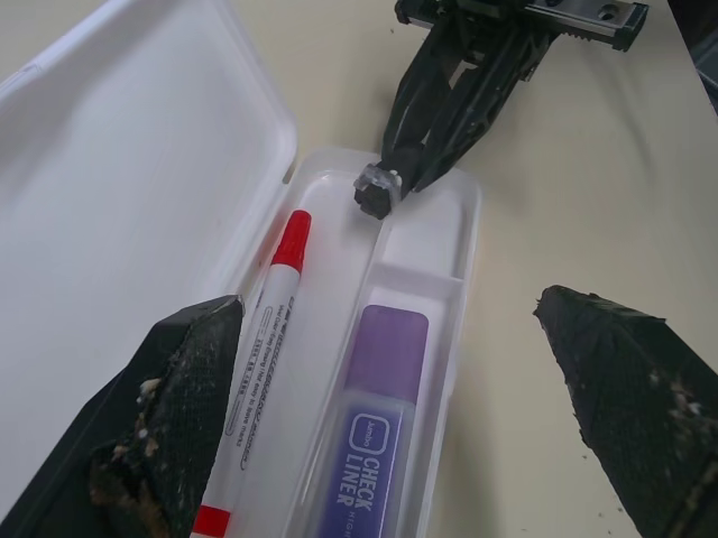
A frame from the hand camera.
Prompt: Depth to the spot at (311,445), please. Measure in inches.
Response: 6.1 inches

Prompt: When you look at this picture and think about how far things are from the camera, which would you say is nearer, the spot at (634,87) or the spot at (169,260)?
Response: The spot at (169,260)

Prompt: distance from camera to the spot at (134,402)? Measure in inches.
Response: 2.4 inches

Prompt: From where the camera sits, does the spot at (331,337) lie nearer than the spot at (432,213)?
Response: Yes

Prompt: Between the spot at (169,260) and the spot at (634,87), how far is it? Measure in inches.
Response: 11.3 inches

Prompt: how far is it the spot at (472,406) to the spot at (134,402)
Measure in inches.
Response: 5.3 inches

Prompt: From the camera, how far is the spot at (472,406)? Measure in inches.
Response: 6.7 inches

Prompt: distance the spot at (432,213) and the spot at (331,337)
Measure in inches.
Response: 3.1 inches

